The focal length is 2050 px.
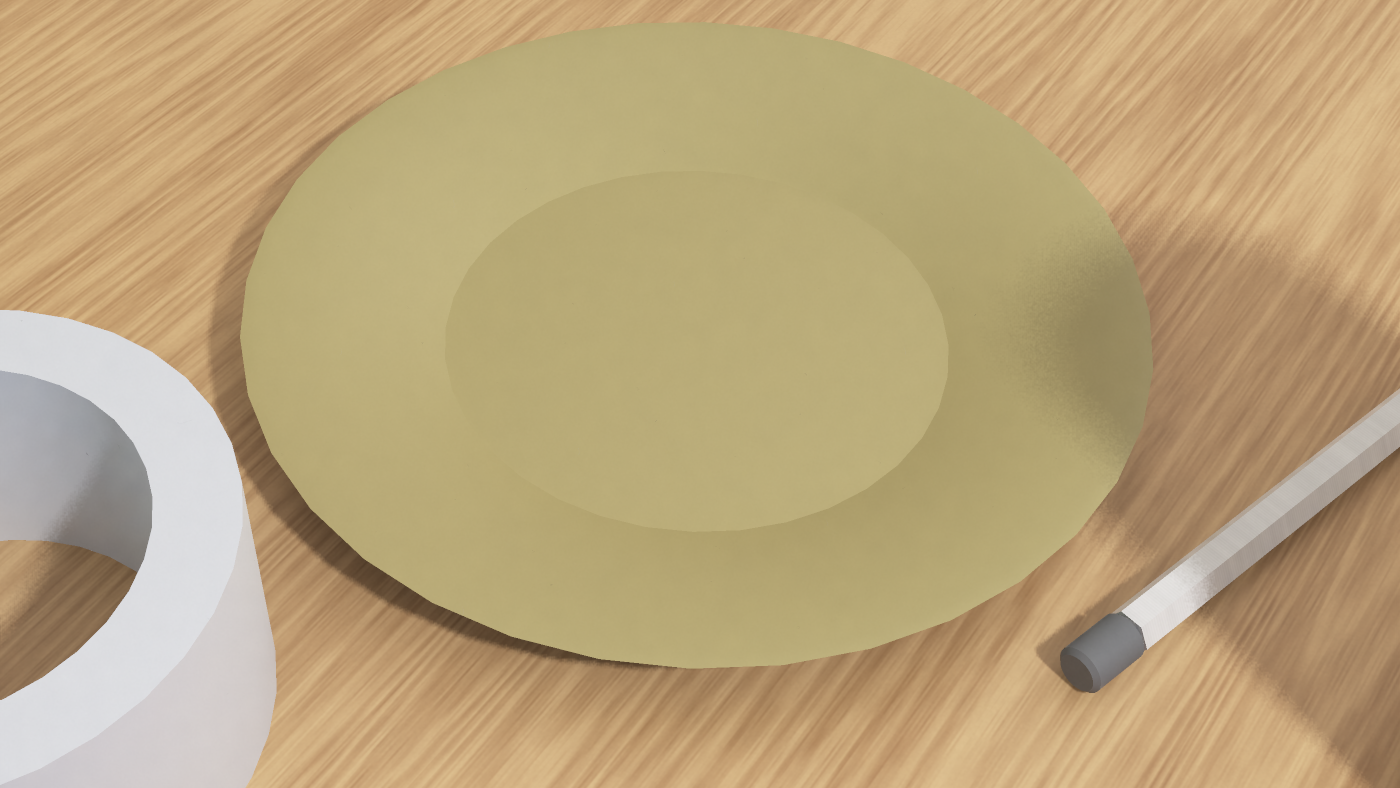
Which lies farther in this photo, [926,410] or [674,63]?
[674,63]

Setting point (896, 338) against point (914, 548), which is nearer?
point (914, 548)

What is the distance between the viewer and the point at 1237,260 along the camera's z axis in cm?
46.1

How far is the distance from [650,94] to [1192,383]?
0.141m

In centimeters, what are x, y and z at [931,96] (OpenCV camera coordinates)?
(5.4, -6.9, 47.3)

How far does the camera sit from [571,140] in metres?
0.468

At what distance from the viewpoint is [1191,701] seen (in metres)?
0.379

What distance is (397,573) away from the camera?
37.3 centimetres

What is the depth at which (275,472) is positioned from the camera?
0.409 metres

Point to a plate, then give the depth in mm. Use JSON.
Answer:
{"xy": [696, 345], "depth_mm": 431}

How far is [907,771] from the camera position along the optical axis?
14.42 inches

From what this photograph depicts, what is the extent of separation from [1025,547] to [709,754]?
71 millimetres

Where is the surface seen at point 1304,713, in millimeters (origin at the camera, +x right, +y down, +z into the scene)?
(112, 59, 378)

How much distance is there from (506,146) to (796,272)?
0.073 metres

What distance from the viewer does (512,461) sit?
0.407 metres

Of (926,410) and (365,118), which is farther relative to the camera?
(365,118)

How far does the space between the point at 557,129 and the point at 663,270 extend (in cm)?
4.7

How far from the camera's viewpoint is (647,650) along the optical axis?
36.3 centimetres
